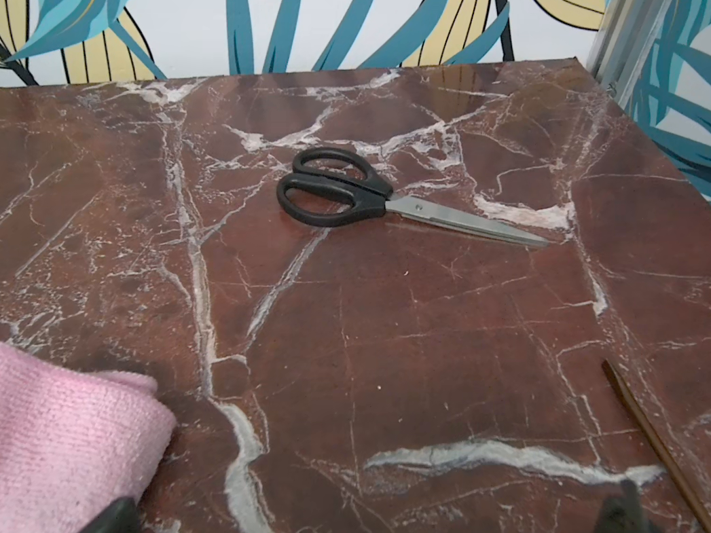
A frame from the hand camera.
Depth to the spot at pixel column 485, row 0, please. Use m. 0.399 meters
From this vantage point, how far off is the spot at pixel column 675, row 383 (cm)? 21.8 centimeters
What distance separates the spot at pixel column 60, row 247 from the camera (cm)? 27.2 centimeters
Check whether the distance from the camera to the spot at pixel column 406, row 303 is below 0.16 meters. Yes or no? no
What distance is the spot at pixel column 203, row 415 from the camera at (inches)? 8.2 inches
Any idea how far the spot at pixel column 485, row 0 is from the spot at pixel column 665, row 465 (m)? 0.363 meters
